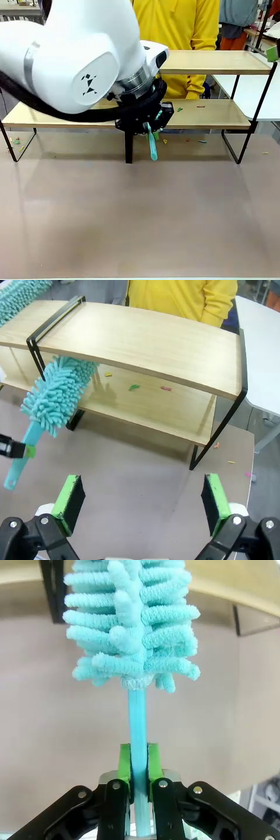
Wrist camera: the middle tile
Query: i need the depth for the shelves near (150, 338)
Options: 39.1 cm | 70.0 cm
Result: 39.1 cm
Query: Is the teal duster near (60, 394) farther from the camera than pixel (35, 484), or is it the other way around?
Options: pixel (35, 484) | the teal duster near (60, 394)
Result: pixel (35, 484)
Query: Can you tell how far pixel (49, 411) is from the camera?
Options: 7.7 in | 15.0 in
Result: 15.0 in
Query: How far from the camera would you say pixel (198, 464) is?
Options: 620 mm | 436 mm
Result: 620 mm
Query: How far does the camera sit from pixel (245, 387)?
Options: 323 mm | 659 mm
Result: 323 mm
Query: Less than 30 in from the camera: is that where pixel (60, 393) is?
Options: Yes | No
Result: Yes
